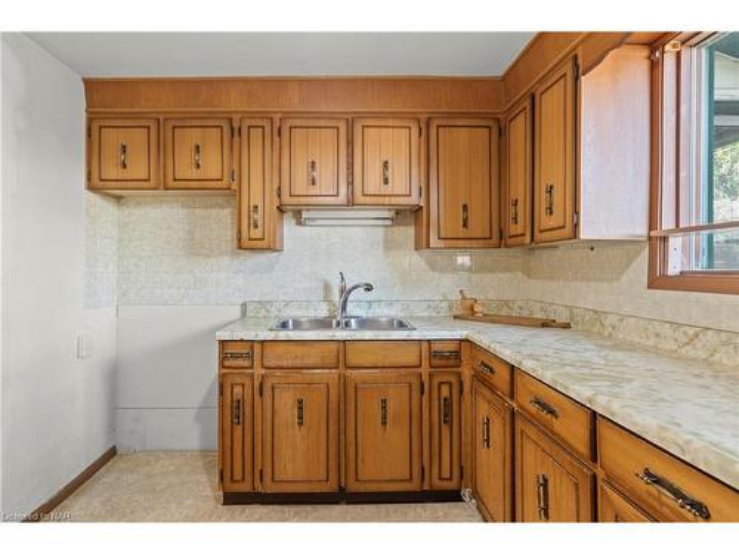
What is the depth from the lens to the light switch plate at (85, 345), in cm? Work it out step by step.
Edge pixels: (85, 331), (84, 359)
True size across the view ~ 15.6 cm
Apparent size = sqrt((85 - 84)**2 + (359 - 331)**2) = 28 px
Focal length ~ 450 px
Depth = focal length * true size / apparent size = 450 * 15.6 / 28 = 250.7 cm
